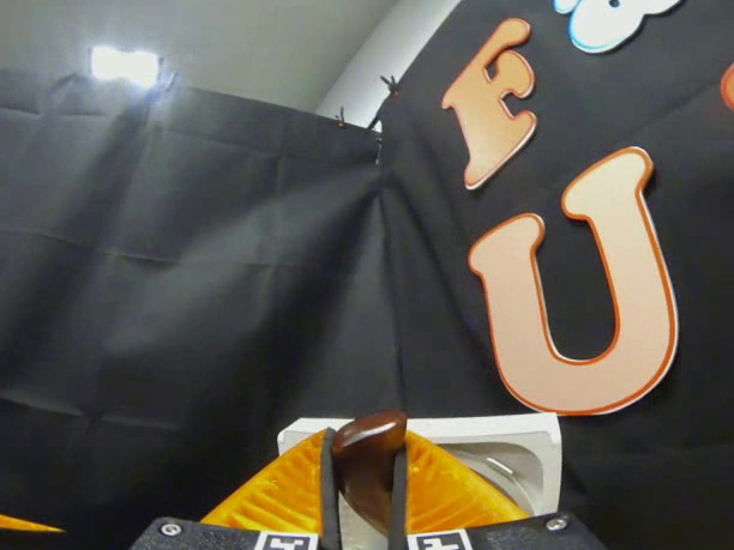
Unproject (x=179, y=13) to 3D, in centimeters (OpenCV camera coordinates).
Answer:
(-87.3, -136.5, 121.9)

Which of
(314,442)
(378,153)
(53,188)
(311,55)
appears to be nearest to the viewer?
(314,442)

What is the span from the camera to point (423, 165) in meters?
0.848

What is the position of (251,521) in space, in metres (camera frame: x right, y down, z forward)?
(-0.029, 0.073, 0.076)

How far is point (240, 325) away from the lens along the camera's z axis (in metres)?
0.805

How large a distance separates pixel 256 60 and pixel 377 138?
109.9 cm

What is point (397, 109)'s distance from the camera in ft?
3.430

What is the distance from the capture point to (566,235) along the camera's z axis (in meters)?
0.431

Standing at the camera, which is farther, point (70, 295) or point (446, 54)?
point (446, 54)

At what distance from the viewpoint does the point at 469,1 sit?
2.173 feet

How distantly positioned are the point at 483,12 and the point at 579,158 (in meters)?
0.512

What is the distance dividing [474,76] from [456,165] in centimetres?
22.1

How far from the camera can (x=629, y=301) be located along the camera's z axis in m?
0.334

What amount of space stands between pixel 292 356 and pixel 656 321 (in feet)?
2.401

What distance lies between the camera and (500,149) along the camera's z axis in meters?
0.568

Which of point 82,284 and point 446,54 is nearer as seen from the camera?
point 82,284

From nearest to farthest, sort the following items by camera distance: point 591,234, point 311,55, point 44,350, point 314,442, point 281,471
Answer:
1. point 281,471
2. point 314,442
3. point 591,234
4. point 44,350
5. point 311,55

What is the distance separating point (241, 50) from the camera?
158.1 cm

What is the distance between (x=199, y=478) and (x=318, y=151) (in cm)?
101.5

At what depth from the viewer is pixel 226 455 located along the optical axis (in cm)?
67.5

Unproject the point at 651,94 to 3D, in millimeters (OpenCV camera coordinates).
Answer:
(323, -222, 293)

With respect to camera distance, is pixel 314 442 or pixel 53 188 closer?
pixel 314 442

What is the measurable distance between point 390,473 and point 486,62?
0.767 metres
